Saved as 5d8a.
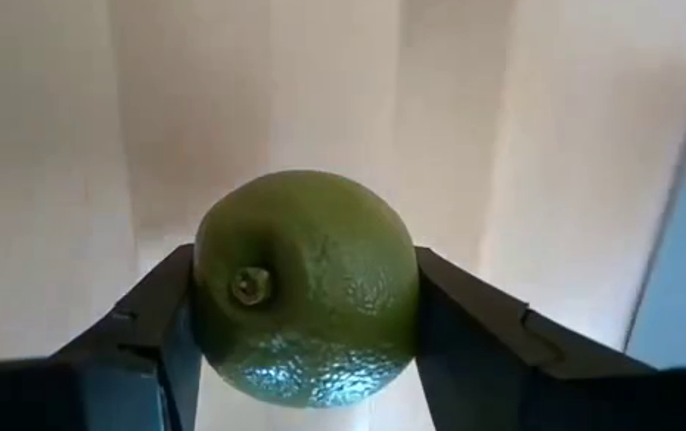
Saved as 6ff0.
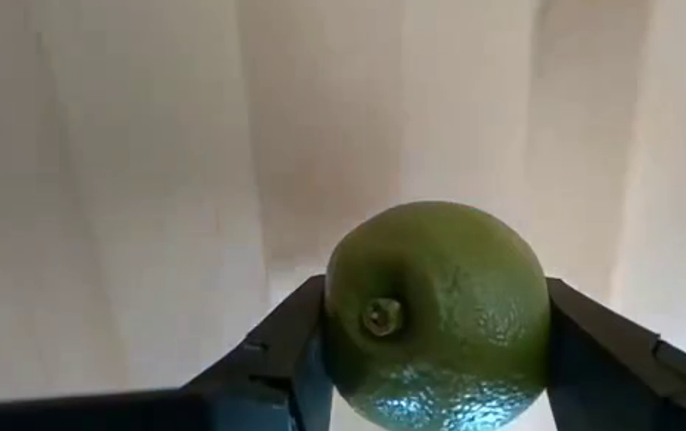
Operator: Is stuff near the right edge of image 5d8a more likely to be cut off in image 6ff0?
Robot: Yes.
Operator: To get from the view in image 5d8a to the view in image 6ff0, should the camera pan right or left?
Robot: Left.
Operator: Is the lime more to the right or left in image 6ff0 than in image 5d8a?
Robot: Right.
